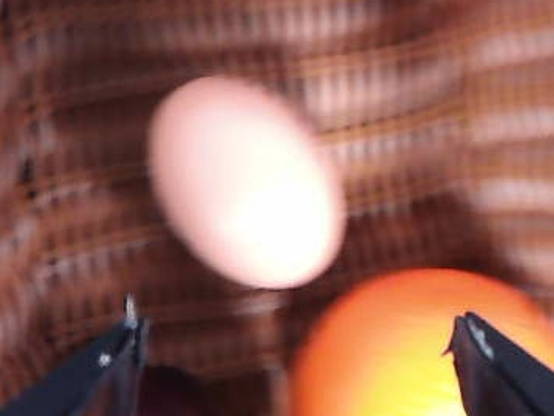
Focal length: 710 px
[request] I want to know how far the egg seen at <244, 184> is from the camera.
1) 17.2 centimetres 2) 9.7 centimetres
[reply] 1
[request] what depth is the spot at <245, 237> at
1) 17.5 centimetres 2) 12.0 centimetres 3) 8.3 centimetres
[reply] 1
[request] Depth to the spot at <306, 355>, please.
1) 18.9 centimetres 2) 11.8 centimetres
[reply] 1
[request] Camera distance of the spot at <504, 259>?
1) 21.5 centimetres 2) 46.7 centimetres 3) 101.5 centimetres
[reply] 1
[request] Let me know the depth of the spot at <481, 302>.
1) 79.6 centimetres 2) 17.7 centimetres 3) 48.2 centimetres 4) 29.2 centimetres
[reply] 2
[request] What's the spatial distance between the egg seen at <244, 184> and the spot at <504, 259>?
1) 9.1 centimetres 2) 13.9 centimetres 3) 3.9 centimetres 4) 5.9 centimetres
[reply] 1
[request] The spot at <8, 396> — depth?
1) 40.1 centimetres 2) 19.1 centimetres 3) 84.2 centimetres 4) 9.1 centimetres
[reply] 2
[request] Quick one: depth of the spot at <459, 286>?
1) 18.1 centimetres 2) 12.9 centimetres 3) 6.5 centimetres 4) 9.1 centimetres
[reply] 1
